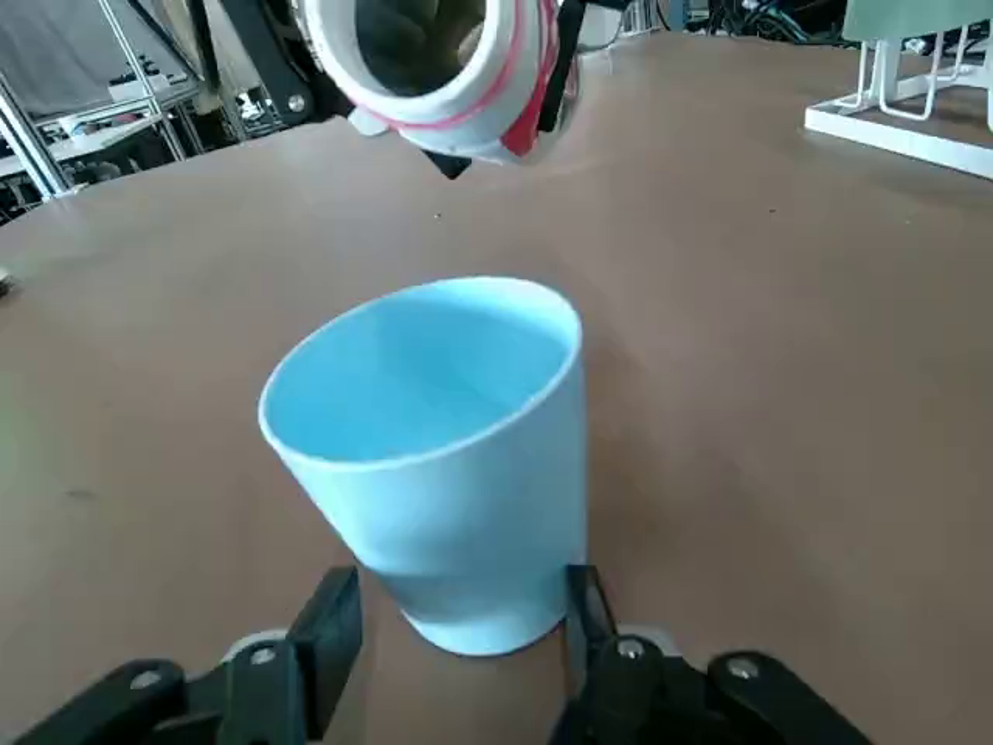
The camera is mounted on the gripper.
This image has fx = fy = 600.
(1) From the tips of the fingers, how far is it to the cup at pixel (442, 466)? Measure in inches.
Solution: 2.3 inches
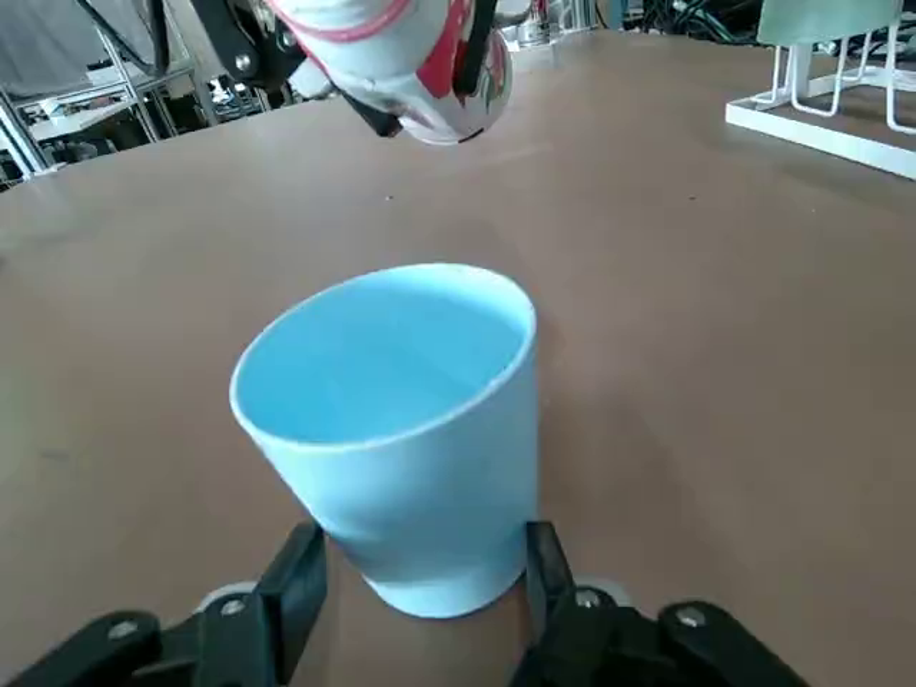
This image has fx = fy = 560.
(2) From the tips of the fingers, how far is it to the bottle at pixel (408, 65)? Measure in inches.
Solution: 6.2 inches
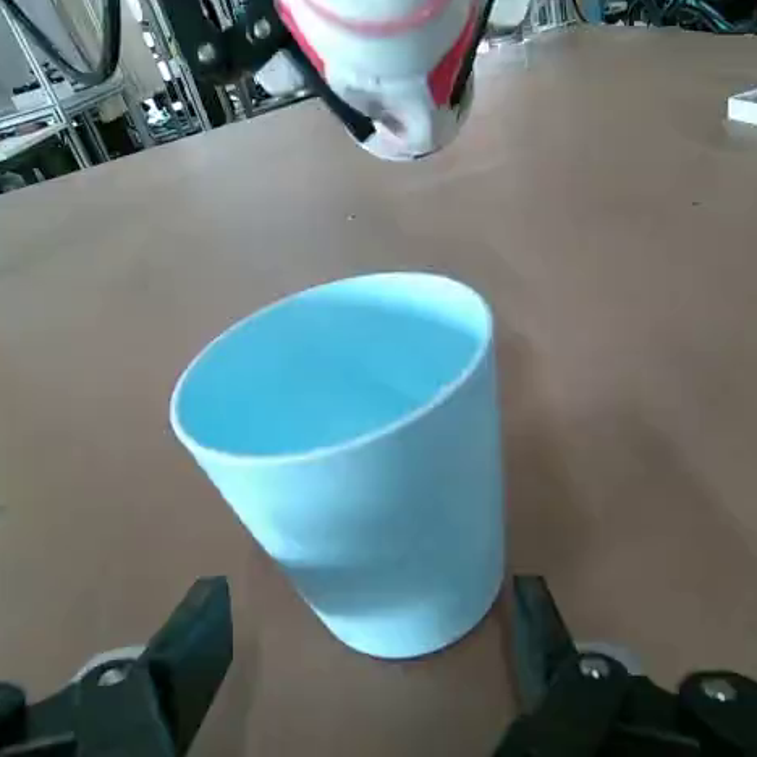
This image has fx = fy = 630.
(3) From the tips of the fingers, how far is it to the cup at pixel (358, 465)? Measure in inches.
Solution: 2.1 inches
